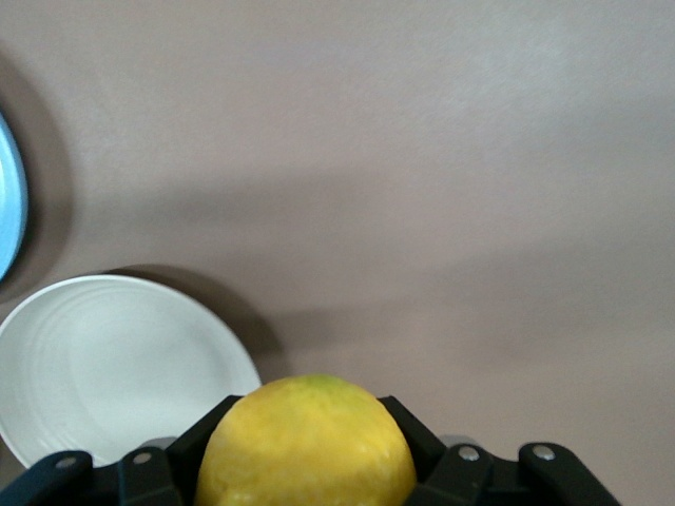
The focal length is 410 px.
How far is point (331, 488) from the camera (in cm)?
9.9
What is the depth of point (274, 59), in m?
0.25
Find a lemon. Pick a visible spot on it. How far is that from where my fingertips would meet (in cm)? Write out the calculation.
Where the fingertips would meet: at (313, 403), depth ~ 16.4 cm
Lemon: at (310, 440), depth ~ 10.7 cm
Ahead = object depth - fingertip depth = 10.7 - 16.4 = -5.7 cm
Right of the fingertips ~ 0.3 cm
Down from the fingertips ~ -1.1 cm
Straight-line distance = sqrt(ahead**2 + right**2 + down**2) = sqrt((-5.7)**2 + 0.3**2 + (-1.1)**2) = 5.8 cm
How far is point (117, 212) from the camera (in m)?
0.28
